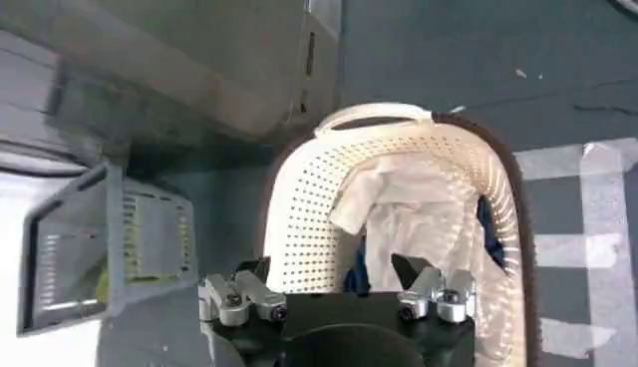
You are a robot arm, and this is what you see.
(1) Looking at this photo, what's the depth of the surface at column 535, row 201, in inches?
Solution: 16.1 inches
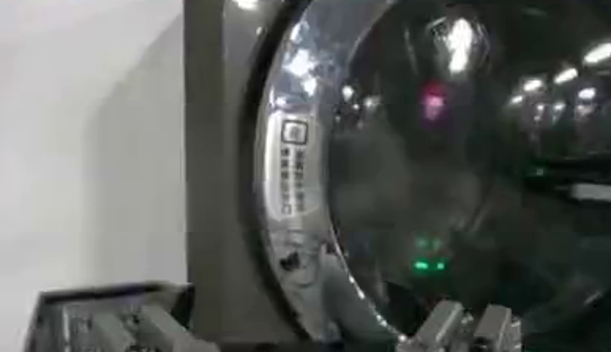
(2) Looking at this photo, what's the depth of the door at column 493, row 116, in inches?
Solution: 23.5 inches
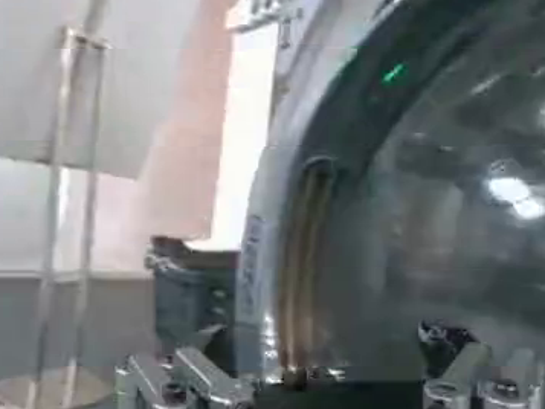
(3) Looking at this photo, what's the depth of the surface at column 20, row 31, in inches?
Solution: 50.7 inches
